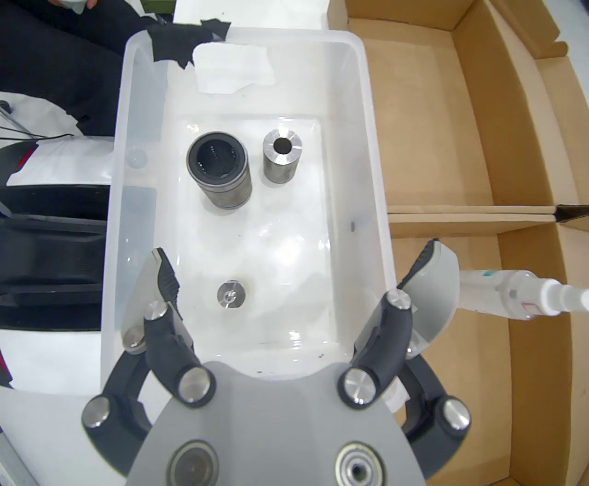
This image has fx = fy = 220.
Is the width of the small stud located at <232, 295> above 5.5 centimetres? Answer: No
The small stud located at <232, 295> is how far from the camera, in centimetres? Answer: 20 centimetres
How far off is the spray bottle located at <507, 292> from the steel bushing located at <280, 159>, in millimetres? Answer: 218 millimetres
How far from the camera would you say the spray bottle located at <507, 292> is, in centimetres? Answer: 16 centimetres
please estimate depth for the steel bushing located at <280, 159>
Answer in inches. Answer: 8 inches
